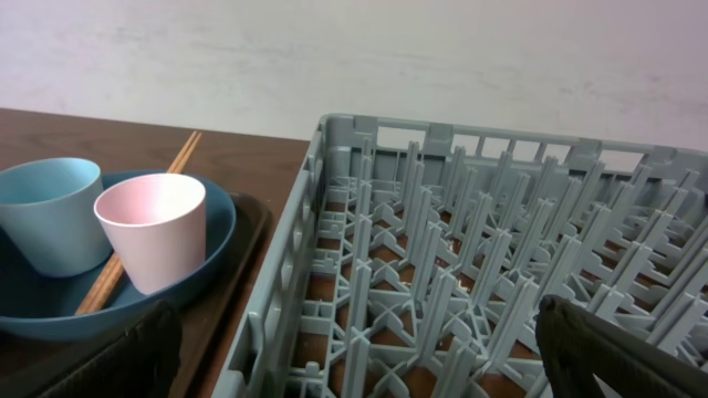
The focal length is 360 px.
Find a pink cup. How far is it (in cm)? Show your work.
Location: (151, 211)
Edges: (137, 177), (188, 275)
Size in pixels = sqrt((188 - 137)^2 + (275 - 177)^2) = 110 px
Real size ≈ 9.1 cm
Depth = focal length * real size / size in pixels = 360 * 9.1 / 110 = 29.8 cm
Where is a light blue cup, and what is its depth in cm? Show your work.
Location: (50, 187)
Edges: (45, 159), (60, 276)
Size in pixels = sqrt((60 - 45)^2 + (276 - 159)^2) = 118 px
Real size ≈ 10.0 cm
Depth = focal length * real size / size in pixels = 360 * 10.0 / 118 = 30.5 cm
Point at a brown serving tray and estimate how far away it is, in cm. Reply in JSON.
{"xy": [23, 352], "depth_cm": 25.1}
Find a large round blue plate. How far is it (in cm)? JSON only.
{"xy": [40, 299], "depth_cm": 28.5}
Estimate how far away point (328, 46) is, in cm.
52.7
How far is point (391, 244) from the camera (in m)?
0.373
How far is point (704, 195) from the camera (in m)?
0.449
